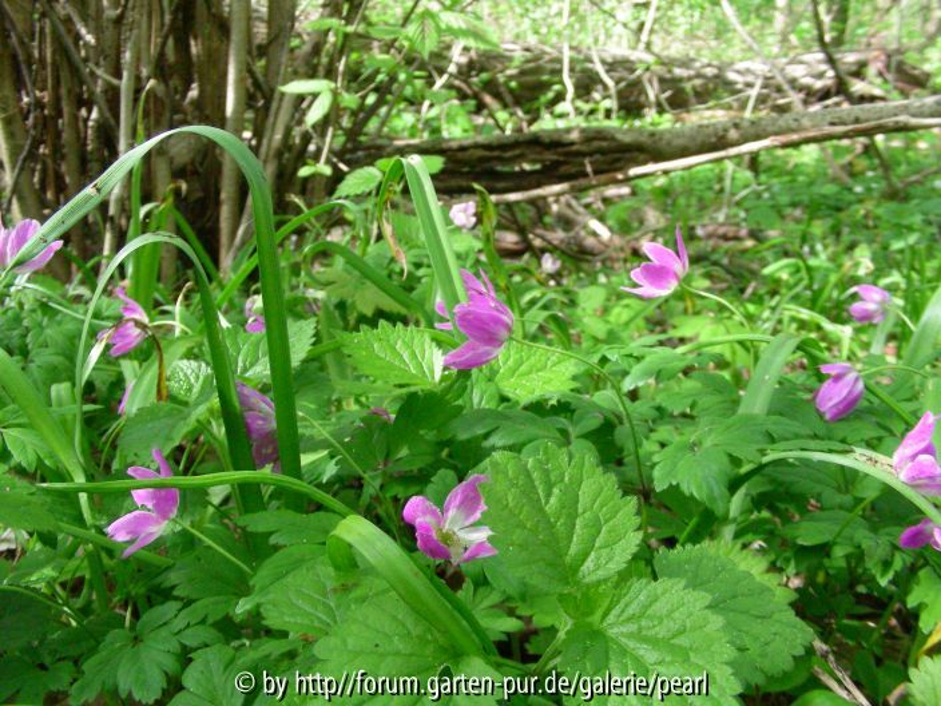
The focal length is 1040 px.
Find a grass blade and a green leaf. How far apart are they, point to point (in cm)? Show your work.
Grass blade: at (767, 375), depth ≈ 49.8 cm
Green leaf: at (558, 519), depth ≈ 38.0 cm
Difference across the image ≈ 12.2 cm
Depth difference = 49.8 - 38.0 = 11.8 cm
Straight-line distance = √(difference across the image² + depth difference²) = √(12.2² + 11.8²) = 17.0 cm
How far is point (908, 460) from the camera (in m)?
0.410
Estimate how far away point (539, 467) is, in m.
0.382
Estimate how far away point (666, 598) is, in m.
0.366
